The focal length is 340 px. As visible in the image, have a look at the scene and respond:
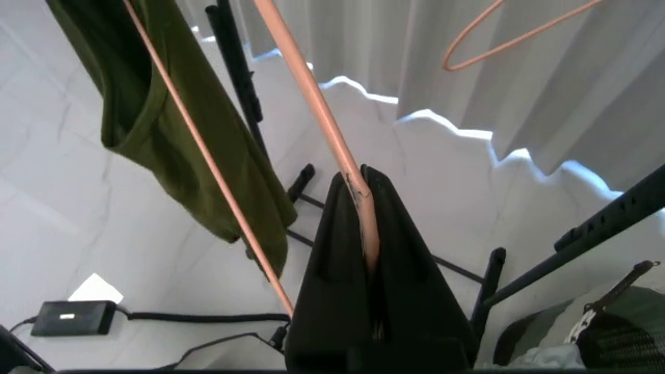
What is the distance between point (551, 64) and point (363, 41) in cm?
66.2

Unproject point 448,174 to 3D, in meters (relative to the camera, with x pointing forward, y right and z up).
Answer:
(1.279, 0.450, 0.052)

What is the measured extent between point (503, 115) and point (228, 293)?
1143mm

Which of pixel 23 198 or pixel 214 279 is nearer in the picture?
pixel 214 279

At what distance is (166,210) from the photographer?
124.1 centimetres

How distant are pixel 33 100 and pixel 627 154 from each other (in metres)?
2.429

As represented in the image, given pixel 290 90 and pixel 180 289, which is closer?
pixel 180 289

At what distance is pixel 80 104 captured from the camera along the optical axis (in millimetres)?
1544

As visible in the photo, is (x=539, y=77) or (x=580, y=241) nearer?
(x=580, y=241)

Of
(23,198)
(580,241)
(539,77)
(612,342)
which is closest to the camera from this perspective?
(580,241)

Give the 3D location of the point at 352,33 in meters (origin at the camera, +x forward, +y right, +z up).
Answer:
(1.335, 0.090, 0.613)

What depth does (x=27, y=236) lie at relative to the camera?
1.196 meters

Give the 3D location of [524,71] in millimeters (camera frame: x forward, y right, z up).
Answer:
(1064, 620, 373)

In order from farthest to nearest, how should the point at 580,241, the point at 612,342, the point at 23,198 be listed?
1. the point at 23,198
2. the point at 612,342
3. the point at 580,241

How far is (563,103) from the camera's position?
41.22 inches

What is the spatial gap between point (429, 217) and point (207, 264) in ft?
2.562

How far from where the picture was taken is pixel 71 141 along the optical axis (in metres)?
1.426

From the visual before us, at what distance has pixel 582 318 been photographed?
0.565 metres

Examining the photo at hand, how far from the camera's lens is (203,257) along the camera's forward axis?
1.141m

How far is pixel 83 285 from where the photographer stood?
109.7cm

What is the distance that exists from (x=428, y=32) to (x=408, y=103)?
308mm

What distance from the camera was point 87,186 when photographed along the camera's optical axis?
4.271 ft

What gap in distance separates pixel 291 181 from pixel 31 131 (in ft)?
3.941
